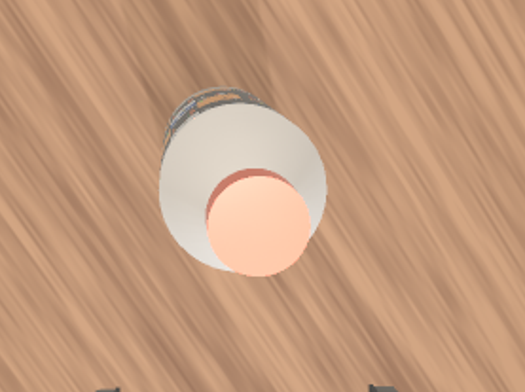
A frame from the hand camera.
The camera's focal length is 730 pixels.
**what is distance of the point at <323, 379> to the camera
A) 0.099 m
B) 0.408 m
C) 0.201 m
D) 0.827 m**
B

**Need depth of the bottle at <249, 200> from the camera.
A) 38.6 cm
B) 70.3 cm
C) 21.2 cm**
C

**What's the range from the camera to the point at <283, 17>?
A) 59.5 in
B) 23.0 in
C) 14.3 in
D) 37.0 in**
C

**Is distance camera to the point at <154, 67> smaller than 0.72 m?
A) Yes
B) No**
A

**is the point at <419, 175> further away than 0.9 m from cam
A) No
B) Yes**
A

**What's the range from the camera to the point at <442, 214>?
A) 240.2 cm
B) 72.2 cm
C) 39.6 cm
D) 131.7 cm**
C

